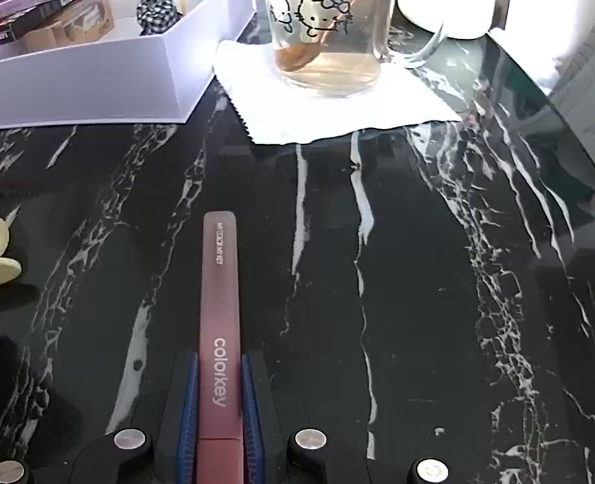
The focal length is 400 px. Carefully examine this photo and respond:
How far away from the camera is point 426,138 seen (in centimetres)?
22.0

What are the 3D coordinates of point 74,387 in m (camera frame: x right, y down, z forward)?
(-0.080, 0.054, 0.122)

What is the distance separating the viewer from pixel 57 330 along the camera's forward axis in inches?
5.38

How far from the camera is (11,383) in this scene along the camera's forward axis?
0.392ft

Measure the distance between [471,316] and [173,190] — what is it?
0.486 feet

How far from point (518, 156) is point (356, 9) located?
0.128 metres

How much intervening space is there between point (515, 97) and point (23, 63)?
355 mm

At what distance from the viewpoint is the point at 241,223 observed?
0.175 meters

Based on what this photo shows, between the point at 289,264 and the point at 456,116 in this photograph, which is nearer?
the point at 289,264

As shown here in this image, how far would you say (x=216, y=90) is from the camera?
25.2cm

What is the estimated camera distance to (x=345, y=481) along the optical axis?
62 mm

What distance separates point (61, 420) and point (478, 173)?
0.746 ft

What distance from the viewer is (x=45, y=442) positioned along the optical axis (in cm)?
10.7

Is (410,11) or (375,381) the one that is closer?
(375,381)

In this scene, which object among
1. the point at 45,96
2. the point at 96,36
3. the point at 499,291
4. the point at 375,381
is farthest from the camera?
the point at 96,36

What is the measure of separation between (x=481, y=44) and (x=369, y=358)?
1.149 feet

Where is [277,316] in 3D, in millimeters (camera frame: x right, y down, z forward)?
(-7, 27, 146)

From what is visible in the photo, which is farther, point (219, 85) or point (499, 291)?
point (219, 85)

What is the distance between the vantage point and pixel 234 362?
0.376 feet

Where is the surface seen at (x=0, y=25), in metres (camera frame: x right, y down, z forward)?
(-0.240, -0.192, 0.232)

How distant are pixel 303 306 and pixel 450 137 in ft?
0.479

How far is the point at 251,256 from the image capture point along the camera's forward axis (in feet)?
0.536

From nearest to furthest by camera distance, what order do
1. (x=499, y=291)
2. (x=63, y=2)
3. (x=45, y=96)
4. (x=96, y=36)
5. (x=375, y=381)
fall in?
1. (x=375, y=381)
2. (x=499, y=291)
3. (x=45, y=96)
4. (x=63, y=2)
5. (x=96, y=36)
